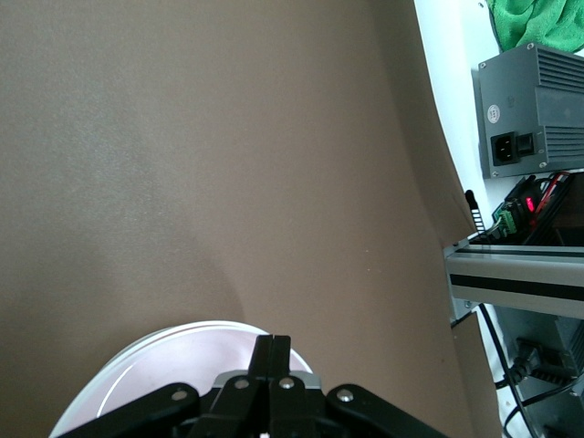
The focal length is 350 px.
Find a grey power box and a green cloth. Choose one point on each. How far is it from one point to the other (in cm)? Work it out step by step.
Grey power box: at (532, 84), depth: about 32.0 cm
Green cloth: at (552, 23), depth: about 36.8 cm
Offset across the image: about 9.8 cm
Depth offset = 36.8 - 32.0 = 4.8 cm
Distance = sqrt(offset across the image^2 + depth offset^2) = sqrt(9.8^2 + 4.8^2) = 10.9 cm
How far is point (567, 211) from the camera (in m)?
0.332
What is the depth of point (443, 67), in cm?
34.0
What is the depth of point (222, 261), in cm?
21.0
